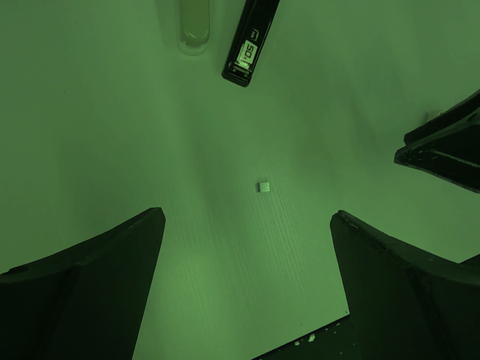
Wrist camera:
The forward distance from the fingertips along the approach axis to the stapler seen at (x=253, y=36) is 21.4 cm.
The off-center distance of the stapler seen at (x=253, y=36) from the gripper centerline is 0.6 cm right.
